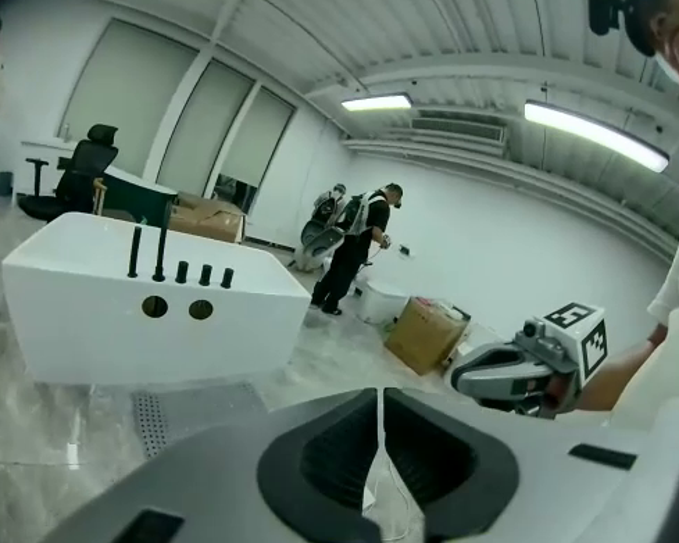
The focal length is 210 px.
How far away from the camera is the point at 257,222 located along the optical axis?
3.828 metres

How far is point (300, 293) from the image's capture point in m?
1.225

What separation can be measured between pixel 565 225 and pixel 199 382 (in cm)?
365.5

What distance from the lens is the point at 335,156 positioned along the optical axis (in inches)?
159.52

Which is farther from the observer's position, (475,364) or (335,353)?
(335,353)

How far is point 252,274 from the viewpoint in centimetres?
119.6

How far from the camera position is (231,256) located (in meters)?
1.307

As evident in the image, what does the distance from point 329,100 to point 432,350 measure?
4.053m

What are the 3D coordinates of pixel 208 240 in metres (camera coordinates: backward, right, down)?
(-1.379, -0.898, -0.217)

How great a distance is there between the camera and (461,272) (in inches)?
97.60

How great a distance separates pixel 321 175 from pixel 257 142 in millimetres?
1341

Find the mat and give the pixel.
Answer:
(165, 415)

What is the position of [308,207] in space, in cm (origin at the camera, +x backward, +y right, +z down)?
(-423.3, -62.9, -128.6)

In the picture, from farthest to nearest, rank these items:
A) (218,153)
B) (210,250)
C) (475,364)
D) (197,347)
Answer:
(218,153) → (210,250) → (197,347) → (475,364)

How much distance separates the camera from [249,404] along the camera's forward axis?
976 mm

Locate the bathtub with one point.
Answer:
(145, 321)

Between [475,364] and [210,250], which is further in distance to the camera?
[210,250]

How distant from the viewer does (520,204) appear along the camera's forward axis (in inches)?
79.74

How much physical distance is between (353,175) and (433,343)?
3576 millimetres
